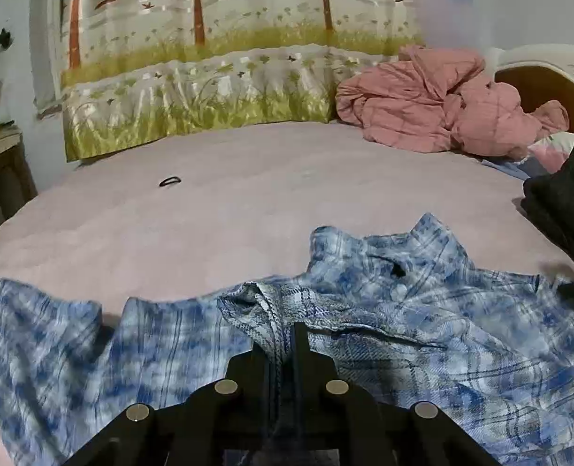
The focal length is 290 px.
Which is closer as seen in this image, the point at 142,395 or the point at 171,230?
the point at 142,395

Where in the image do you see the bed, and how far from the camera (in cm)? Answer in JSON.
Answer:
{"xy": [233, 203], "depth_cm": 50.7}

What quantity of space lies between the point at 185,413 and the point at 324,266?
25.9 centimetres

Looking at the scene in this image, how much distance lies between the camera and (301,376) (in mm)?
79

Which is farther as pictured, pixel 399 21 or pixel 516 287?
pixel 399 21

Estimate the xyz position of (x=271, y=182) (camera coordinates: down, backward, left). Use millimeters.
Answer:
(-105, -585, 32)

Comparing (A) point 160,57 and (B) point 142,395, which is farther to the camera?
(A) point 160,57

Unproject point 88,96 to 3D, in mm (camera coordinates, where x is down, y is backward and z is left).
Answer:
(-560, -848, 774)

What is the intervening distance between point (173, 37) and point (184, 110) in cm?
32.6

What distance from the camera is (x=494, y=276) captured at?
0.930 ft

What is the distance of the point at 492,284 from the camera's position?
0.881ft

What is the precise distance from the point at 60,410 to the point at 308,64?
115.7cm

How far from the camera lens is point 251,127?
3.447ft

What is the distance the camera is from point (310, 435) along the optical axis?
59 mm

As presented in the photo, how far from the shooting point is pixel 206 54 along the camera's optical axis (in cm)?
95.9

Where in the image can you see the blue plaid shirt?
(444,352)

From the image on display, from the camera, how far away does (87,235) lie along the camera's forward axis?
44.1 cm

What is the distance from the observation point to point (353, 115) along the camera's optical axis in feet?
3.32

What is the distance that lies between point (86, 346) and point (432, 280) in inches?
14.26
